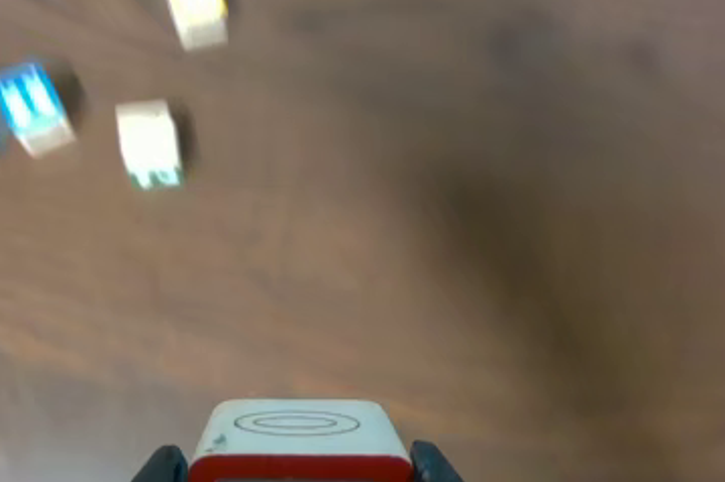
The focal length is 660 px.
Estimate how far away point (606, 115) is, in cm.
42.4
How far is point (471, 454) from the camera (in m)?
0.367
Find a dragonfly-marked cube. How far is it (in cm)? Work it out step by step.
Location: (146, 126)
Edges: (122, 148), (176, 141)
Apparent size = √((176 - 122)² + (148 - 141)²) = 54 px
Actual size ≈ 3.0 cm
Depth = focal length · actual size / apparent size = 660 · 3.0 / 54 = 36.7 cm
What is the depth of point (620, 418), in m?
0.376
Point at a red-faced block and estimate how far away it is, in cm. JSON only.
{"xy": [299, 468], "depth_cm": 7.9}
